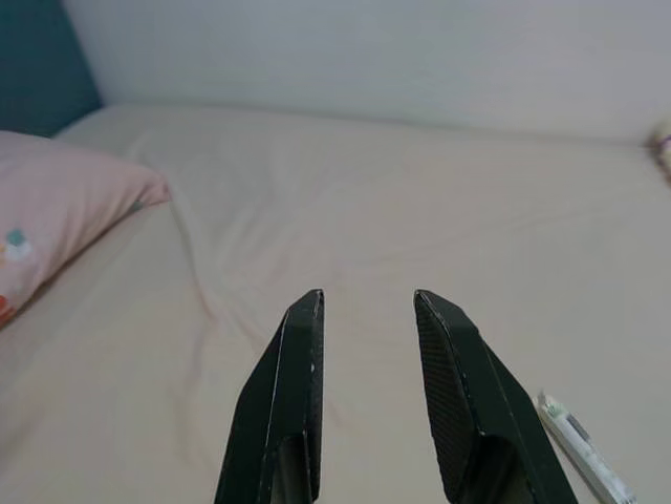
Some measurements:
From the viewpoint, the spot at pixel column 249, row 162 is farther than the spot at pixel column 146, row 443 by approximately 0.397 metres.
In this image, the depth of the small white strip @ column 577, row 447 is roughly 0.378 metres.
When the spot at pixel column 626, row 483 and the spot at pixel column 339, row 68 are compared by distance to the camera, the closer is the spot at pixel column 626, row 483.
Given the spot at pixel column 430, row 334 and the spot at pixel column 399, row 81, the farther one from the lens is the spot at pixel column 399, row 81.
